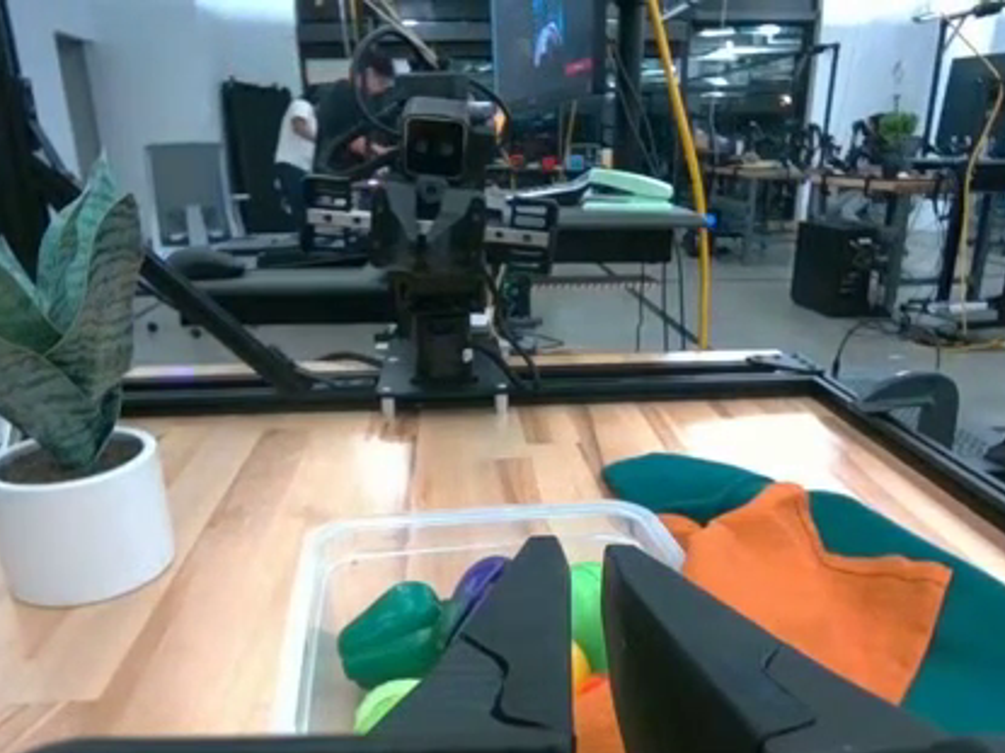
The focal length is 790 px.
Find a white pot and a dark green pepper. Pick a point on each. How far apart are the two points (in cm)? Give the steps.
White pot: pixel (81, 531), depth ≈ 43.1 cm
Dark green pepper: pixel (388, 642), depth ≈ 34.7 cm
Difference in the image plane ≈ 18.5 cm
Depth difference = 43.1 − 34.7 = 8.4 cm
Total distance = √(difference in the image plane² + depth difference²) = √(18.5² + 8.4²) = 20.3 cm
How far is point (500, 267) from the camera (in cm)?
58.4
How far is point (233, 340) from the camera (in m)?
0.729
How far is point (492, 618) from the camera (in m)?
0.080
